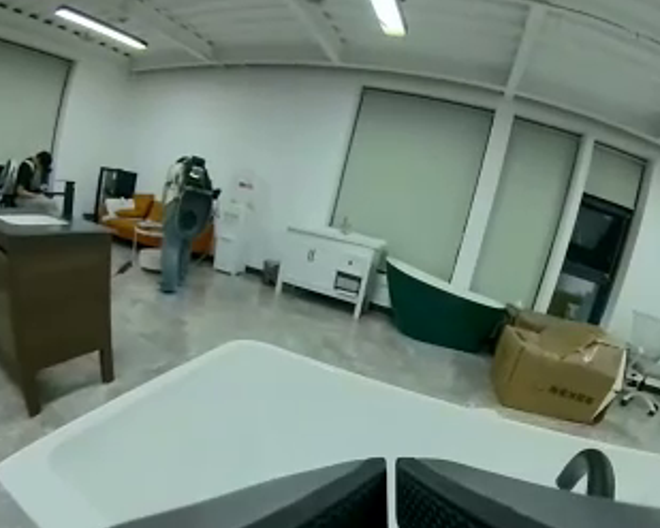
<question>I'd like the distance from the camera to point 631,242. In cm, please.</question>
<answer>Approx. 252.7 cm</answer>
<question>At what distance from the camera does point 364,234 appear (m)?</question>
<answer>Approx. 3.697 m</answer>
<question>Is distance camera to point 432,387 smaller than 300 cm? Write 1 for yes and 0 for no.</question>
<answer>1</answer>
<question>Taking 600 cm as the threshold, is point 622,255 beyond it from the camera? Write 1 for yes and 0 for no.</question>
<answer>0</answer>
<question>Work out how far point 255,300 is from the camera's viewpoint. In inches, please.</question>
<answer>Approx. 123.9 in</answer>
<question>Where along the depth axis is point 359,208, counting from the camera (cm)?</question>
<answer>Approx. 371.0 cm</answer>
